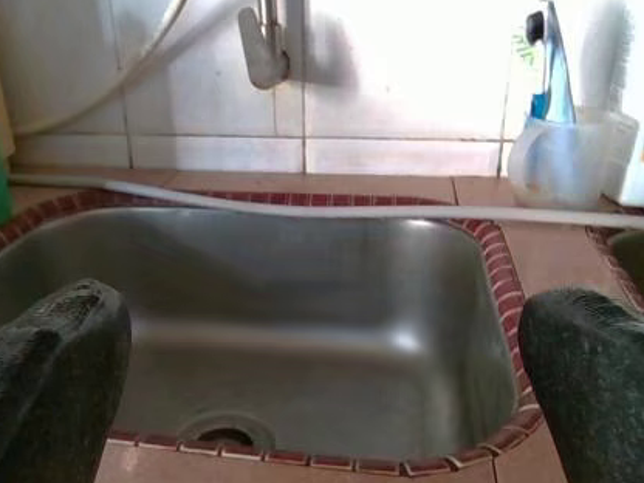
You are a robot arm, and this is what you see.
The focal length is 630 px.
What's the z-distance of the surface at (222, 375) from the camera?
57.0 cm
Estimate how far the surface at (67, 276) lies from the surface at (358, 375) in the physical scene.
28.4 cm
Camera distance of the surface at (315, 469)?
25.2 cm
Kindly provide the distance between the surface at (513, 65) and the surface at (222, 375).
38.7 cm
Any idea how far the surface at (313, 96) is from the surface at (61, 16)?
26.2 cm
